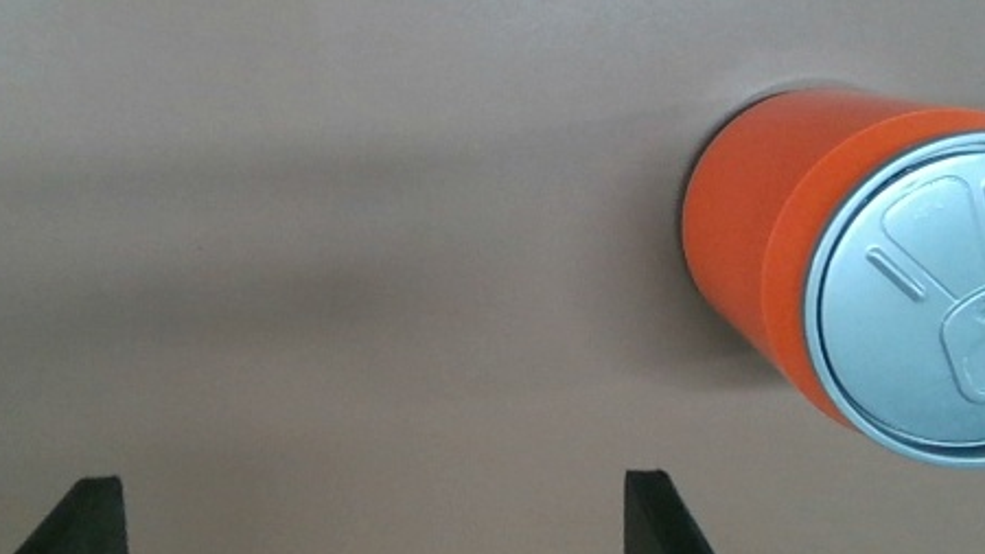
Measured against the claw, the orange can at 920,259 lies right.
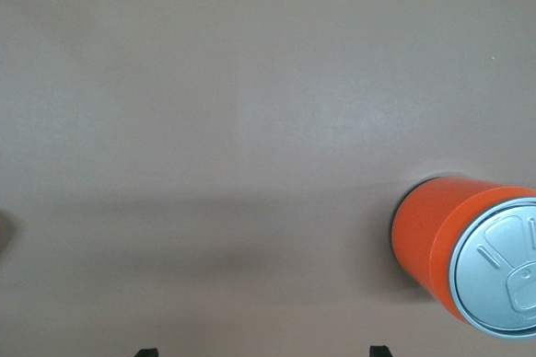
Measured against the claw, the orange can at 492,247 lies right.
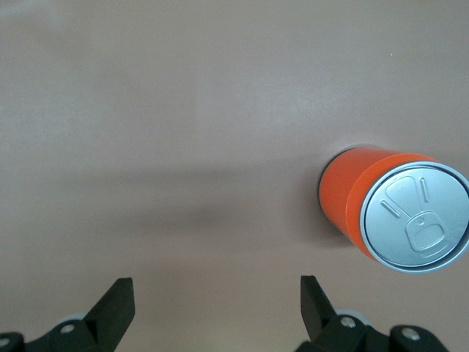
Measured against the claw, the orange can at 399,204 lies right.
